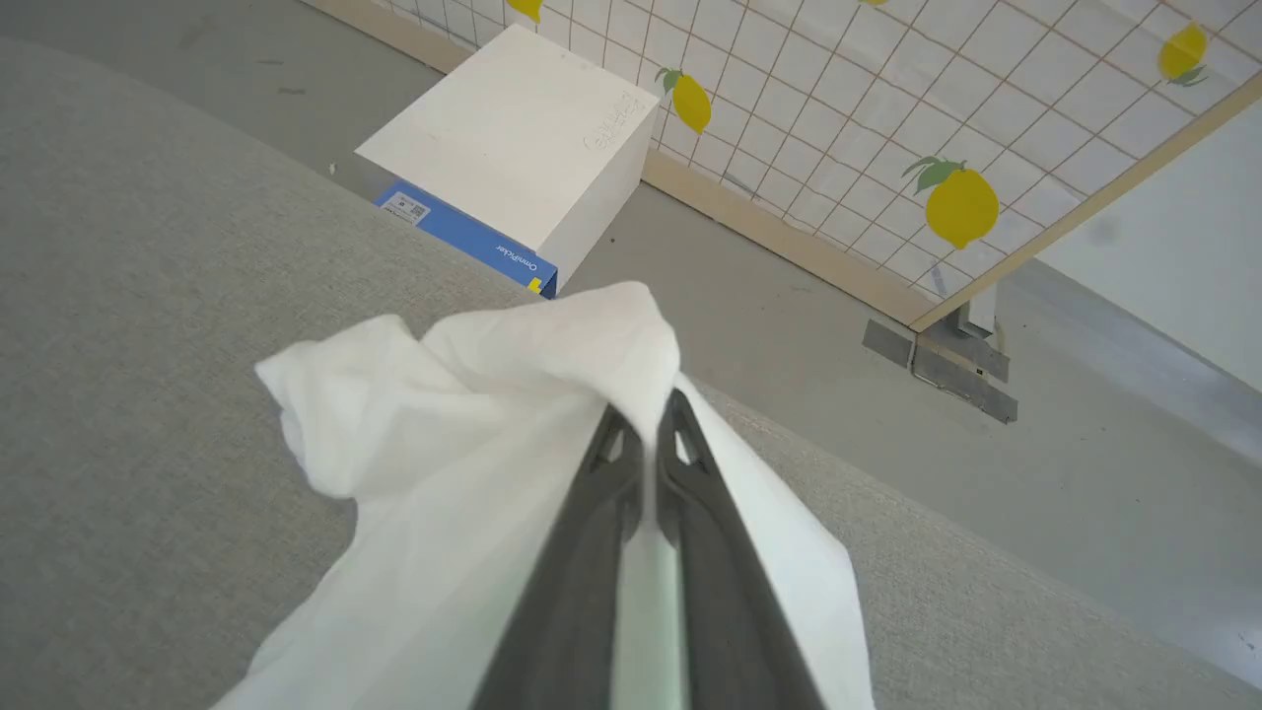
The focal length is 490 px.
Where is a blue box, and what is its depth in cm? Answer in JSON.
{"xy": [405, 200], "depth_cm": 49.4}
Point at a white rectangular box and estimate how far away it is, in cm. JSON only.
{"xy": [519, 141], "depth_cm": 55.3}
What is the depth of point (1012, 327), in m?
0.77
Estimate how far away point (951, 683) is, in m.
0.18
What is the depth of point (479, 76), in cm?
59.1
